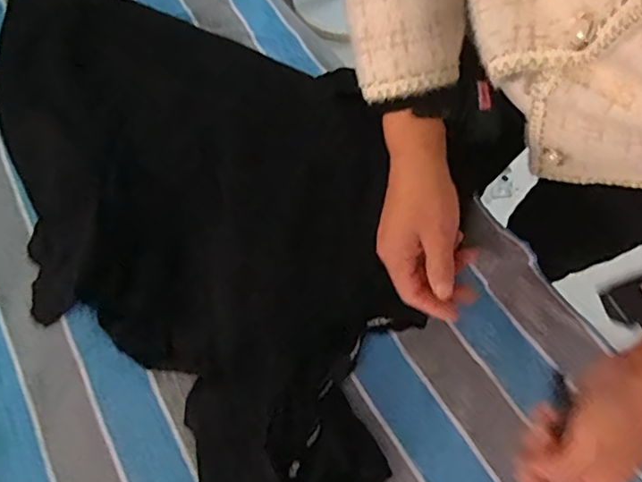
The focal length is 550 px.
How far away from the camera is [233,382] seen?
20.18 inches

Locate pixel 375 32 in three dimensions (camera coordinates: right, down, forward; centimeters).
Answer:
(4.0, -15.5, 39.9)

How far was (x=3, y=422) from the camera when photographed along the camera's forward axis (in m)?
0.530

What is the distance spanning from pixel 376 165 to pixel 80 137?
33.6 cm

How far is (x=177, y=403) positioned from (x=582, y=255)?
2.023 feet

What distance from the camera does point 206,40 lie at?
0.672 meters

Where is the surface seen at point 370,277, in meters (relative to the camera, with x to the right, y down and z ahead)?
(0.047, 0.034, 0.530)

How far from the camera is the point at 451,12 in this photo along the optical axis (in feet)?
1.315

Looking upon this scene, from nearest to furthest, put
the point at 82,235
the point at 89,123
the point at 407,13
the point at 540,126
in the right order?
the point at 407,13 < the point at 540,126 < the point at 82,235 < the point at 89,123

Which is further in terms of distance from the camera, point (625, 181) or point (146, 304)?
point (146, 304)

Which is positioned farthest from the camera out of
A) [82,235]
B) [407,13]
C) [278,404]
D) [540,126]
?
[82,235]

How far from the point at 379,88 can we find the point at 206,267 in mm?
258

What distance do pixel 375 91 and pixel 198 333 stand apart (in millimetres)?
284

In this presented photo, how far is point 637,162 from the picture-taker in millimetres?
422

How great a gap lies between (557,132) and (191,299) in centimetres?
36.2

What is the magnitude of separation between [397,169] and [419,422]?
0.785 ft

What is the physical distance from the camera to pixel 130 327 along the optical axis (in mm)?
535

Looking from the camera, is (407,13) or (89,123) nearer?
(407,13)

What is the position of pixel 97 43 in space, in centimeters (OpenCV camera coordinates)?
(-28.1, -24.9, 67.7)

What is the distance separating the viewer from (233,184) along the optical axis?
0.588m

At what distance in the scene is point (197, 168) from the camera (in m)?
0.595

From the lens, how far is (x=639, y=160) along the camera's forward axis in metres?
0.418

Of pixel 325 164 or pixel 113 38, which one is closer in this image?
pixel 325 164
